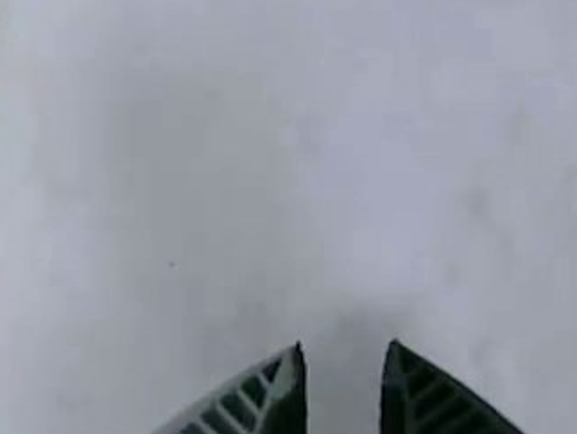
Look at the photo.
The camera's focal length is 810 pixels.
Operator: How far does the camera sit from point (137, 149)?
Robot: 17.0 centimeters
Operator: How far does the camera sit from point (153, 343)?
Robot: 16.7 centimeters
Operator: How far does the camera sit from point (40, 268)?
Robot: 18.3 centimeters
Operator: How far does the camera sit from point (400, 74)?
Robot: 14.1 centimeters
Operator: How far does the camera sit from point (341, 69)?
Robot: 14.7 centimeters
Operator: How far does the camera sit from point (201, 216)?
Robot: 16.2 centimeters
